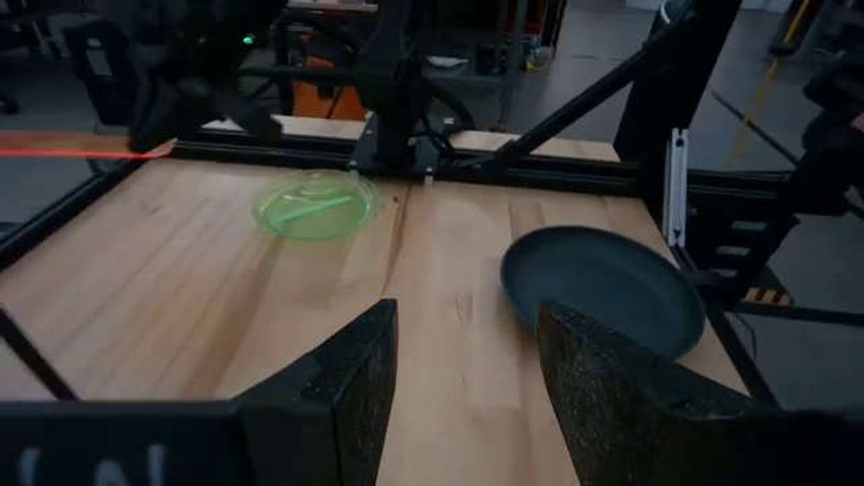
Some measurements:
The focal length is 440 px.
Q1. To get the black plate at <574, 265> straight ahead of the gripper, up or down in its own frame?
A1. down

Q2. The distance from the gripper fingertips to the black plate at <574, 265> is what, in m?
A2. 0.41

